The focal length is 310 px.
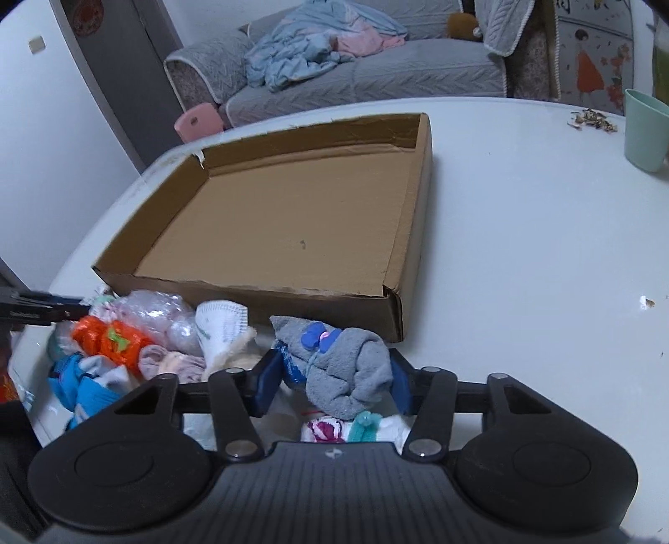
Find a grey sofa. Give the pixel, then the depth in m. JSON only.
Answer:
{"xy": [376, 70], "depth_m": 0.942}

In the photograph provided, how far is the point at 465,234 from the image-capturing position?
0.226 meters

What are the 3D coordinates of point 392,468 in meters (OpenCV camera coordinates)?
(0.011, 0.035, 0.051)

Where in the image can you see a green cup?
(644, 129)

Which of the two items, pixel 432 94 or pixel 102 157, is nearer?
pixel 432 94

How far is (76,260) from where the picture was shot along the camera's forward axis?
46.5 centimetres

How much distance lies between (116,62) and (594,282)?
258.7cm

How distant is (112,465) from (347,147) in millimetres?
366

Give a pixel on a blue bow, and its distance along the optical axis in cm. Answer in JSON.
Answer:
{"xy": [314, 337], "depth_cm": 13.6}

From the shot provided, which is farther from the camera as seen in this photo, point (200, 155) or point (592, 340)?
point (200, 155)

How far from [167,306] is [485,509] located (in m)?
0.233

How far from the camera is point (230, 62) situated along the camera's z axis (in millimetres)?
1175

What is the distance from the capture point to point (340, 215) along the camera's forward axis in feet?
0.903

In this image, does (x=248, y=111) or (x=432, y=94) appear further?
(x=248, y=111)

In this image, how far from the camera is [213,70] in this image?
1105mm

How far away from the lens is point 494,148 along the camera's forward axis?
29.1 cm

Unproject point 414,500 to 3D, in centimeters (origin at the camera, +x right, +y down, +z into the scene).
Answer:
(1.4, 3.6, 4.2)

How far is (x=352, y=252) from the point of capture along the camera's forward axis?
24.1 cm

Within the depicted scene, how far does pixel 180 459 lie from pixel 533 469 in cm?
6.8

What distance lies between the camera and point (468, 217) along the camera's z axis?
23.6cm
